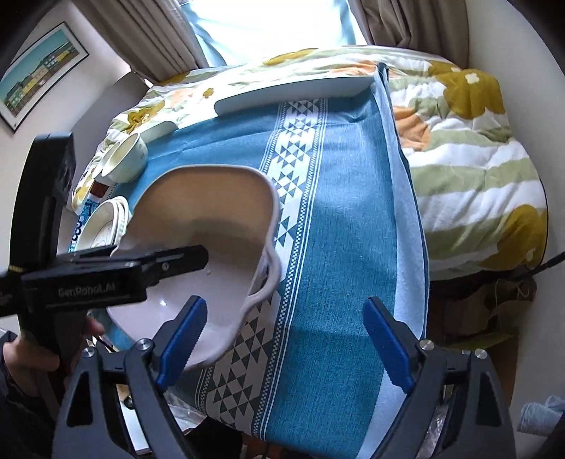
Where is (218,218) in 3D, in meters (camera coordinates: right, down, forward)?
(-0.057, -0.020, 0.186)

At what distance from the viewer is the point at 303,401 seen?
0.127 m

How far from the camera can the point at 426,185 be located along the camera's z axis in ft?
1.135

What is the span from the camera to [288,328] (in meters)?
0.156

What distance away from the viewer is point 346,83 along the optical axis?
225 millimetres

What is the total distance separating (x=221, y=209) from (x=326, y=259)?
0.097 metres

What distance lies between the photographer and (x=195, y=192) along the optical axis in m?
0.175

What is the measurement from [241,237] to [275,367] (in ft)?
0.367

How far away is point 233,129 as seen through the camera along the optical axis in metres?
0.293

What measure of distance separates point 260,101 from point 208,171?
0.672 feet

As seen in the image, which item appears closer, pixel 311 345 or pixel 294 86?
pixel 311 345

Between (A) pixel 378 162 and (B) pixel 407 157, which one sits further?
(B) pixel 407 157

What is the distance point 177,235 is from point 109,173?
0.905 ft

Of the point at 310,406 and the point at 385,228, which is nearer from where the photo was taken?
the point at 310,406

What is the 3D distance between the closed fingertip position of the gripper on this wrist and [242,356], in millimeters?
71

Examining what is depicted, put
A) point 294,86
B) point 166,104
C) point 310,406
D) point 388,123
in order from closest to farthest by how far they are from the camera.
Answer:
point 310,406, point 388,123, point 294,86, point 166,104

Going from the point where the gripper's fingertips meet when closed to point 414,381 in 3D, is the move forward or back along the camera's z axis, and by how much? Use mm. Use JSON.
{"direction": "back", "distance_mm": 75}

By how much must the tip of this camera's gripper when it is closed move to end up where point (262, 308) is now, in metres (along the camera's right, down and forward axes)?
(-0.017, 0.018, 0.040)

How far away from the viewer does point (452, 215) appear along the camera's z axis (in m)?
0.322

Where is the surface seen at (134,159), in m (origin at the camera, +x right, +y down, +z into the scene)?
(-0.281, -0.154, 0.318)

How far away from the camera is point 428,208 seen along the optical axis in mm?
341

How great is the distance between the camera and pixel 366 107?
0.222 meters

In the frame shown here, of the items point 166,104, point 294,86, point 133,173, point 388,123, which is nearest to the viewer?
point 388,123

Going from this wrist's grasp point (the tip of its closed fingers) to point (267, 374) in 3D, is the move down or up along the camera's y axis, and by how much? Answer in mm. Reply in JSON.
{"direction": "down", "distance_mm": 66}

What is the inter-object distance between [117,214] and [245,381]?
0.259 metres

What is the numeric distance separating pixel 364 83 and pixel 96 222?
0.481m

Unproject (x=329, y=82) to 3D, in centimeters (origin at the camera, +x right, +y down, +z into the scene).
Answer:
(6.3, -21.5, 23.1)
